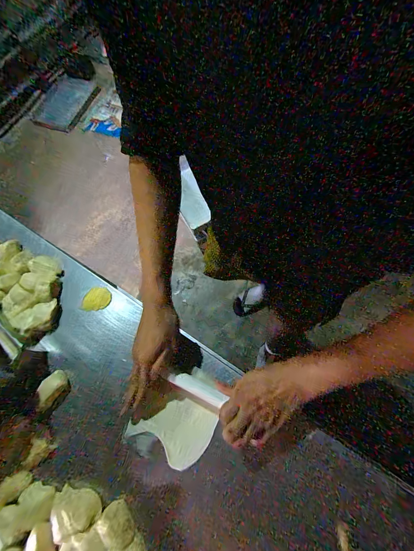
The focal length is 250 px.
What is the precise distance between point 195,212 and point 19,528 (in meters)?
0.543

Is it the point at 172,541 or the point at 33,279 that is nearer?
the point at 172,541

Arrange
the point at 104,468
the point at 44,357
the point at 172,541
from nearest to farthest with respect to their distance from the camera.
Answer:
the point at 172,541
the point at 104,468
the point at 44,357

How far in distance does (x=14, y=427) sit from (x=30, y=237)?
1.234 feet

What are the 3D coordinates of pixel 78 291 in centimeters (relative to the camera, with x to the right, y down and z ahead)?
(-26.6, 3.2, 51.9)

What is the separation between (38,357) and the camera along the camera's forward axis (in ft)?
1.516

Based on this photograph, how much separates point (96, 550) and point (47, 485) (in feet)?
0.400

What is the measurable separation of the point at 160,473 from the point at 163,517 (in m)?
0.050

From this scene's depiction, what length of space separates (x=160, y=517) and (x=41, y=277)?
46.0 cm

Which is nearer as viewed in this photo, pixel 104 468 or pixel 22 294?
pixel 104 468

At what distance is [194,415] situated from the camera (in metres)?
0.401

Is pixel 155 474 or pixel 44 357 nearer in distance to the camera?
pixel 155 474

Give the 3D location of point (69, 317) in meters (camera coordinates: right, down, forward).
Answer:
(-0.272, 0.084, 0.498)

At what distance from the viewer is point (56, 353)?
47.3cm

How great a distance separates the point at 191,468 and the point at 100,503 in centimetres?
13.6

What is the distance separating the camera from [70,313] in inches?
19.73

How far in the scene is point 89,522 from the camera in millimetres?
351

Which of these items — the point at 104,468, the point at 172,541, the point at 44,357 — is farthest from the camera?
the point at 44,357

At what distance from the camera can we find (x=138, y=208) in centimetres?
40.9

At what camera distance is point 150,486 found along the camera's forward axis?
37.0cm

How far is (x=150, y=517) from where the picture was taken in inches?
13.93

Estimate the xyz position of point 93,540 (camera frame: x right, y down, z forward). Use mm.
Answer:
(-154, 360, 341)

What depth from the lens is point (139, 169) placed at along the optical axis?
1.275ft
